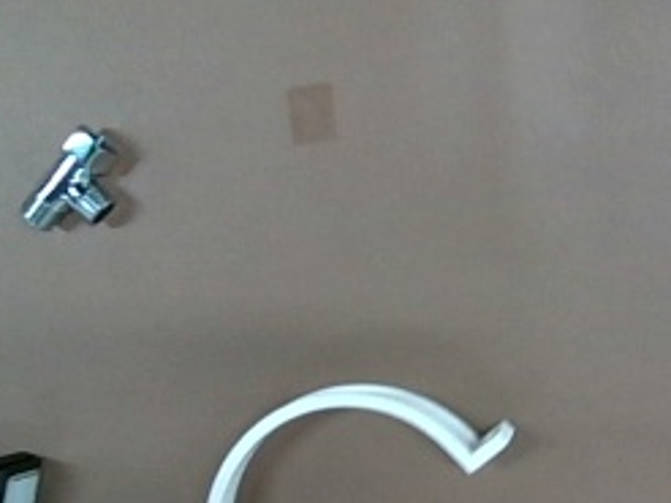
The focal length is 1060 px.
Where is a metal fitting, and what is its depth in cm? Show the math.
Position in the image: (71, 186)
Edge pixels: (57, 223), (108, 143)
Apparent size = sqrt((108 - 57)**2 + (223 - 143)**2) = 95 px
True size ~ 5.2 cm
Depth = focal length * true size / apparent size = 1060 * 5.2 / 95 = 58.0 cm
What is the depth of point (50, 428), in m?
0.577
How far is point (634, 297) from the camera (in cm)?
53.1
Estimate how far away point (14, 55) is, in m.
0.555
